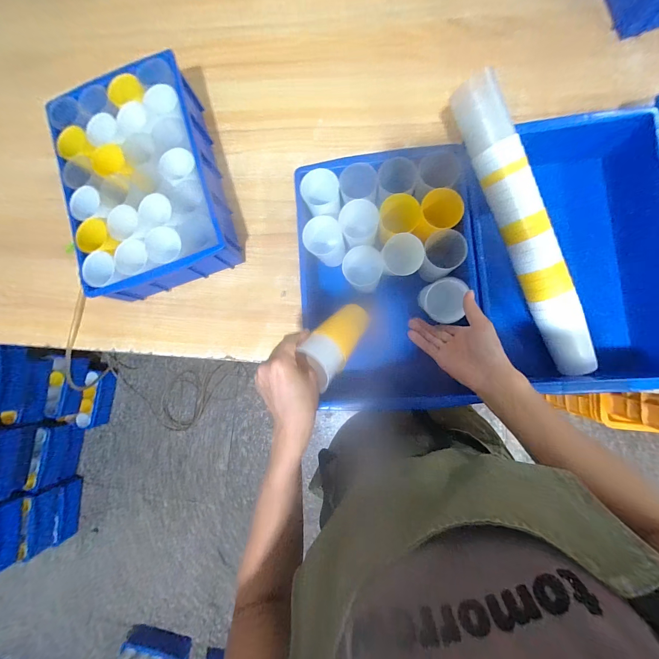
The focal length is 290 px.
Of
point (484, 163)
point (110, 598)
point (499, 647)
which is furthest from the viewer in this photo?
point (110, 598)

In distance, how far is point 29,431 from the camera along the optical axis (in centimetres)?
114.9

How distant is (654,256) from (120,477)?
1873mm

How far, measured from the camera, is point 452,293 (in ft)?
1.440

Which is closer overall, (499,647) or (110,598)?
(499,647)

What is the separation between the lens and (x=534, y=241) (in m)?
0.429

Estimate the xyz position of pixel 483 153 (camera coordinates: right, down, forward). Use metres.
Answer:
(0.222, -0.254, 0.422)

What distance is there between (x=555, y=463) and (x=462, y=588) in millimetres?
184

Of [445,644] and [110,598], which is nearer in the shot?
[445,644]

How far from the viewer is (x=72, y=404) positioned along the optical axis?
128.1 cm

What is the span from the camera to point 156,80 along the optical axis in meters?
0.522

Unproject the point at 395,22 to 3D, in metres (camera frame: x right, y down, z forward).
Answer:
(0.130, -0.610, 0.581)

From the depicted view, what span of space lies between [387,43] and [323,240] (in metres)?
0.455

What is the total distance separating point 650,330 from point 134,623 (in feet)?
6.400

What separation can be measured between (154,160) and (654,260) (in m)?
0.828

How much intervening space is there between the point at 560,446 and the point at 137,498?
5.403 ft

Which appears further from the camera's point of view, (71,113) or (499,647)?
(71,113)

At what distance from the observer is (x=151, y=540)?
127.9 centimetres

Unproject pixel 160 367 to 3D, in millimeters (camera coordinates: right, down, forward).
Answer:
(-799, 178, 1380)

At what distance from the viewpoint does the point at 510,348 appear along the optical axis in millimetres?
541

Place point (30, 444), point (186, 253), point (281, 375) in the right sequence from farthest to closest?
point (30, 444) → point (186, 253) → point (281, 375)

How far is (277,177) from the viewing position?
58.9cm

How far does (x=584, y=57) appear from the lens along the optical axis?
20.62 inches
